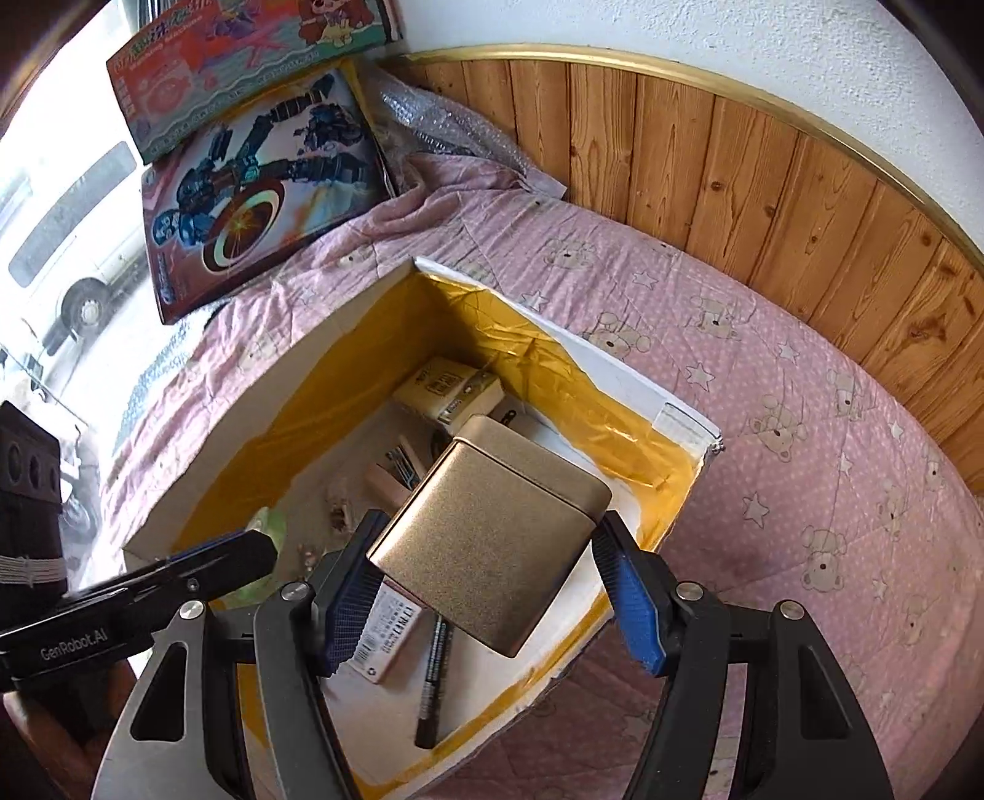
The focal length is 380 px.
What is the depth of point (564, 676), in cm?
11.1
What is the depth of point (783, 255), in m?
0.30
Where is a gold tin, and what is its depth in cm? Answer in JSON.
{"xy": [492, 548], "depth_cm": 8.7}
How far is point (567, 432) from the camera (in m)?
0.27
